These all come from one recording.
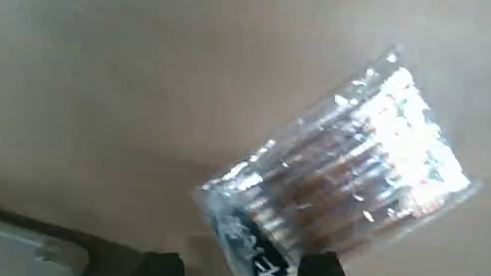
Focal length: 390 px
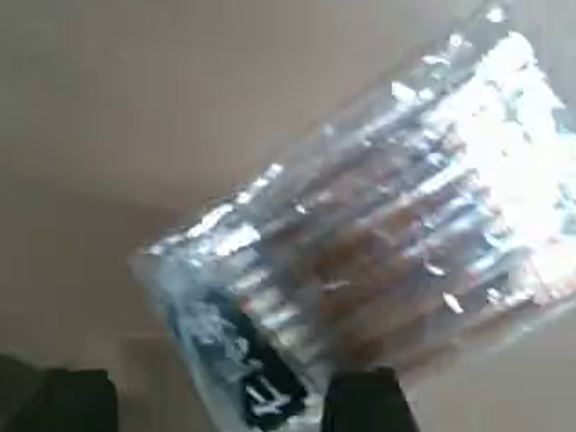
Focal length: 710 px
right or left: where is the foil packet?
Right.
